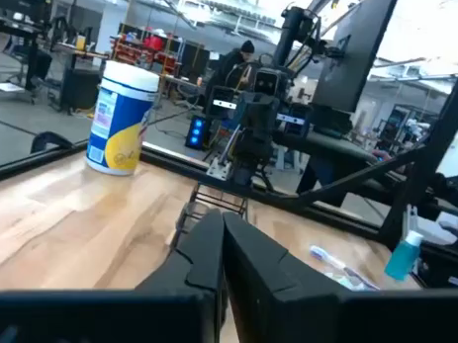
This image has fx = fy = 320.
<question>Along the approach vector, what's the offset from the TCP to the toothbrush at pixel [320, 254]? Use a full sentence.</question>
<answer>The approach-axis offset between the TCP and the toothbrush at pixel [320, 254] is 11.5 inches.</answer>
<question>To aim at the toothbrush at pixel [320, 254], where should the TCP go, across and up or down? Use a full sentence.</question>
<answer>Centering the claw on the toothbrush at pixel [320, 254] means moving it 6.8 inches to the right and 8.5 inches down.</answer>
